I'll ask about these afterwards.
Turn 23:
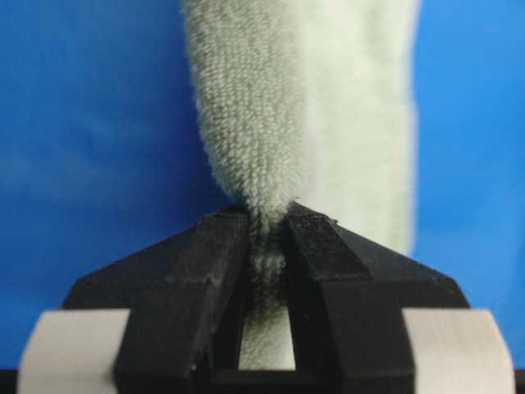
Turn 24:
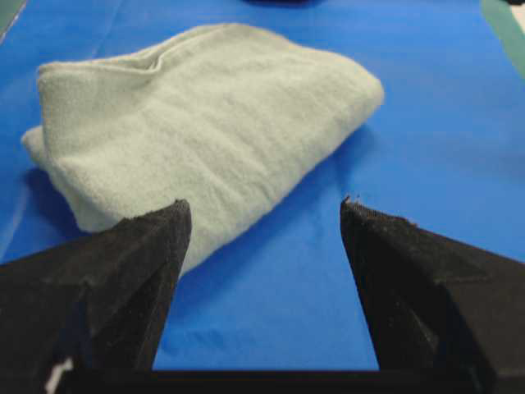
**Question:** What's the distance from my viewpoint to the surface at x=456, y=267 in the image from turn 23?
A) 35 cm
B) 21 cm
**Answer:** A

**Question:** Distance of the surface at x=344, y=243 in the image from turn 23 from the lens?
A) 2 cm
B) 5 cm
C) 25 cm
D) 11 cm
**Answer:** D

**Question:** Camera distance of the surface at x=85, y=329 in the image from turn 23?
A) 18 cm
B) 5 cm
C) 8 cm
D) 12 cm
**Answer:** C

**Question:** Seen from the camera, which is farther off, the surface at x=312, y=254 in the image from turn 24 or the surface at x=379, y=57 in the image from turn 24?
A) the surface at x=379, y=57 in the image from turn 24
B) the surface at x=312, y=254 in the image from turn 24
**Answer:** A

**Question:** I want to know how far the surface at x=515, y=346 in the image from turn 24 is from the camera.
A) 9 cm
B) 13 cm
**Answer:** A

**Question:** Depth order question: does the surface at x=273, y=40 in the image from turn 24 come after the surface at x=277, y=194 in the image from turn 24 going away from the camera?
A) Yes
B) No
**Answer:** A

